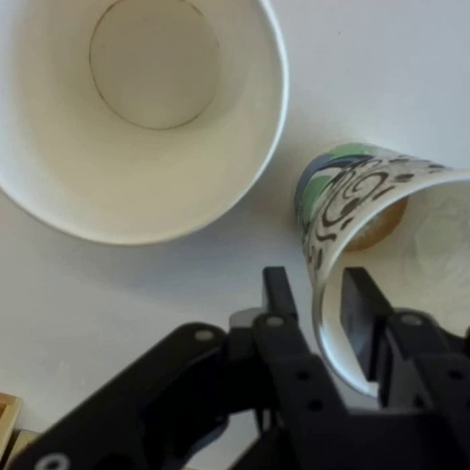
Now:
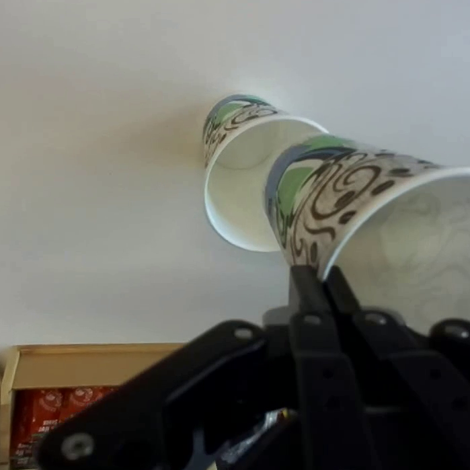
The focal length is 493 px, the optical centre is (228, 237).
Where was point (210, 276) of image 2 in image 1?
[68, 298]
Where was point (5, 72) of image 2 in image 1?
out of view
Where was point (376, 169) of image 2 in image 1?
moved
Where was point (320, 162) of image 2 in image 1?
moved
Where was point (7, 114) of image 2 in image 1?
out of view
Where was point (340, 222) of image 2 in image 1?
moved
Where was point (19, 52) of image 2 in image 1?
out of view
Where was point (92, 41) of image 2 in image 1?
out of view
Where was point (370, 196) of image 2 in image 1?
moved
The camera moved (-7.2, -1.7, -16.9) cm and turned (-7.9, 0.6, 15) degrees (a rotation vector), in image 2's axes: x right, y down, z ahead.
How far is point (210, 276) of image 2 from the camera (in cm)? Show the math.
Same point in image 1: (68, 298)
Lens distortion: small
With the camera's turn undone = (68, 298) rotated by (7.9, -0.6, -15) degrees = (77, 270)
Disparity in x = 77 - 210 = -133 px
Pixels from centre = 77 - 228 = -151 px
Depth = (focal length · move right - pixels from centre · move ahead) / disparity = (493 · (-7.2) - (-151) · (-16.9)) / (-133) = (-3549.6 - 2551.9) / (-133) = -6101.5 / (-133) = 45.9 cm
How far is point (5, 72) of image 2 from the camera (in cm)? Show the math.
Same point in image 1: out of view, so can't triangulate
Depth by eye ≈ 33.9 cm
